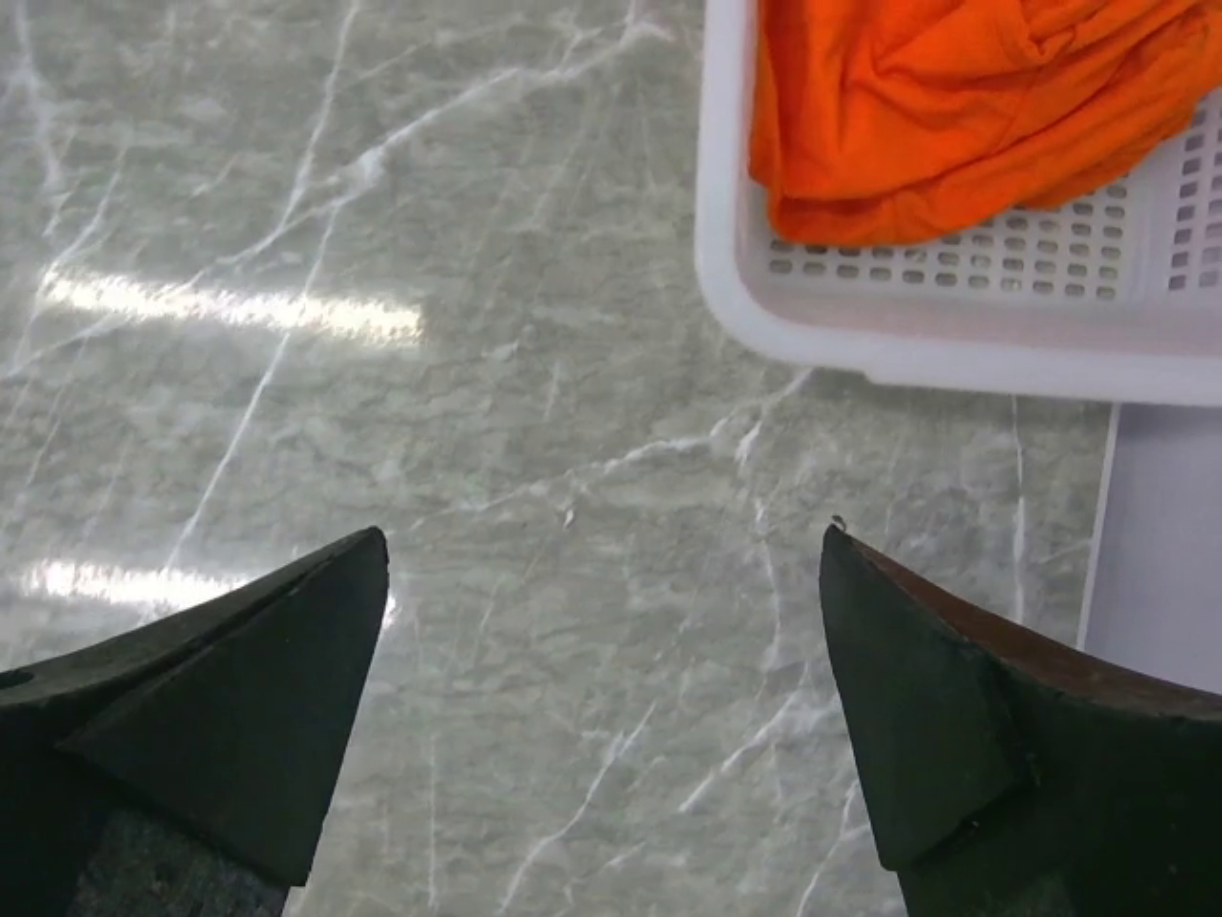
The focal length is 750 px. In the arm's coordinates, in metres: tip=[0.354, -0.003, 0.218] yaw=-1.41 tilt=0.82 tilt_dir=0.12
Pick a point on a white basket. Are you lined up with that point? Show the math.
White basket: pixel (1083, 300)
Where the gripper would land, going straight down: (602, 470)
Offset right in the image ≈ 0.232 m
Offset up in the image ≈ 0.081 m
Image right, in the arm's axes = (cos(yaw), sin(yaw)) = (cos(-1.41), sin(-1.41)) = (0.160, -0.987)
Image up, in the arm's axes = (-sin(yaw), cos(yaw)) = (0.987, 0.160)
Move = offset right × image right + offset up × image up = 0.232 × (0.160, -0.987) + 0.081 × (0.987, 0.160) = (0.117, -0.216) m
Goal = tip + move = (0.354, -0.003) + (0.117, -0.216) = (0.471, -0.219) m
Length of the move = √(0.117² + (-0.216)²) = 0.246 m
Lined up (within 0.02 m)? 0.246 ≥ 0.02, so no
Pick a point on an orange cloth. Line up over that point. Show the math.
Orange cloth: pixel (913, 119)
Where the gripper would land, going straight down: (602, 470)
Offset right in the image ≈ 0.129 m
Offset up in the image ≈ 0.147 m
Image right, in the arm's axes = (cos(yaw), sin(yaw)) = (cos(-1.41), sin(-1.41)) = (0.160, -0.987)
Image up, in the arm's axes = (-sin(yaw), cos(yaw)) = (0.987, 0.160)
Move = offset right × image right + offset up × image up = 0.129 × (0.160, -0.987) + 0.147 × (0.987, 0.160) = (0.166, -0.104) m
Goal = tip + move = (0.354, -0.003) + (0.166, -0.104) = (0.520, -0.107) m
Length of the move = √(0.166² + (-0.104)²) = 0.196 m
Lined up before moving (within 0.02 m)? 0.196 ≥ 0.02, so no
